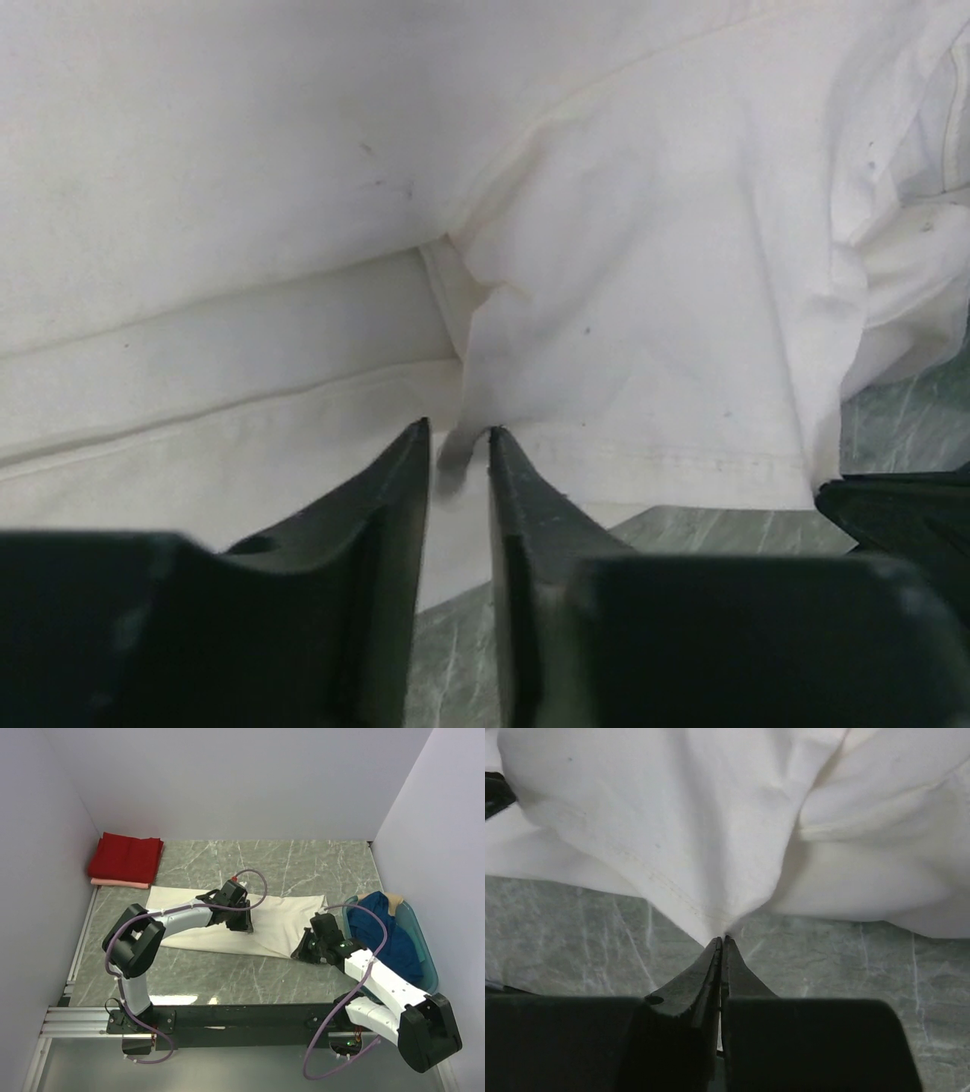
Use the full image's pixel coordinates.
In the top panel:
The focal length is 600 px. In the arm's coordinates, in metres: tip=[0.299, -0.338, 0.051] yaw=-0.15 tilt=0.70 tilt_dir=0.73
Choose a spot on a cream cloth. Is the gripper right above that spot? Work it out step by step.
Cream cloth: at (637, 274)
Spot straight below the gripper: (406, 387)
Gap right in the image ~ 0.067 m
Gap up in the image ~ 0.033 m
Image right, in the arm's axes = (cos(yaw), sin(yaw)) = (cos(-0.15), sin(-0.15)) = (0.989, -0.149)
Image up, in the arm's axes = (-sin(yaw), cos(yaw)) = (0.149, 0.989)
Move = gap right * image right + gap up * image up = 0.067 * (0.989, -0.149) + 0.033 * (0.149, 0.989) = (0.071, 0.023) m
New position = tip + move = (0.299, -0.338) + (0.071, 0.023) = (0.370, -0.315) m
Distance to move = sqrt(0.071**2 + 0.023**2) = 0.075 m
Lined up (within 0.02 m)? 0.075 >= 0.02, so no
